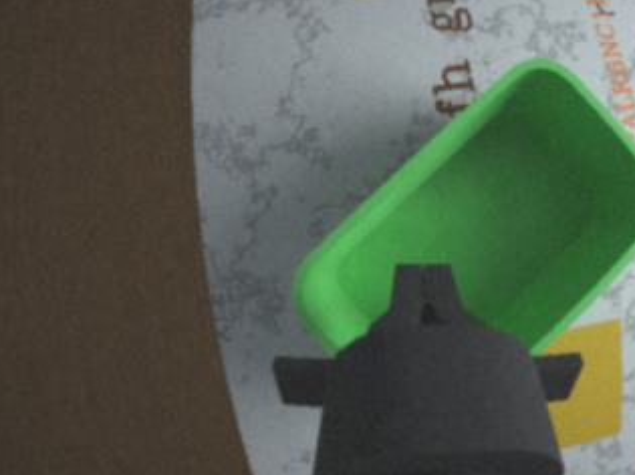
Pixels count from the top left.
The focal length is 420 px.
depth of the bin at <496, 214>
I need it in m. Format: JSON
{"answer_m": 0.23}
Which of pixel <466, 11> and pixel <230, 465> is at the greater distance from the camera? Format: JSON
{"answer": "pixel <230, 465>"}
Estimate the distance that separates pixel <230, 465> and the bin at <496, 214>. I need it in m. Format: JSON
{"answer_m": 1.35}
